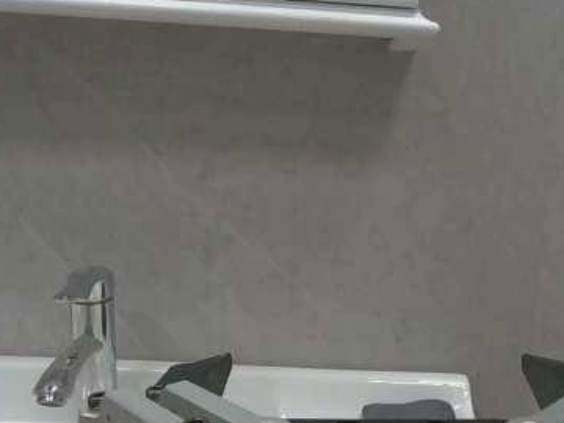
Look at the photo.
Estimate depth: the spot at (x=486, y=273).
(A) 97 centimeters
(B) 68 centimeters
B
Depth of the spot at (x=500, y=18) from the viewer?
(A) 33 centimeters
(B) 64 centimeters
(C) 124 centimeters
B
How far into the scene is the spot at (x=93, y=207), counting from the camera?
(A) 138 centimeters
(B) 69 centimeters
(C) 49 centimeters
(D) 98 centimeters
B
What's the camera depth reading for the spot at (x=7, y=408)?
(A) 69 centimeters
(B) 15 centimeters
(C) 33 centimeters
(D) 148 centimeters
A
Work out how far the spot at (x=404, y=257) is from the camera's viewpoint.
(A) 215 centimeters
(B) 68 centimeters
(C) 147 centimeters
(D) 100 centimeters
B
From the viewpoint of this shot, is the spot at (x=193, y=259) under 40 centimeters away?
(A) No
(B) Yes
A
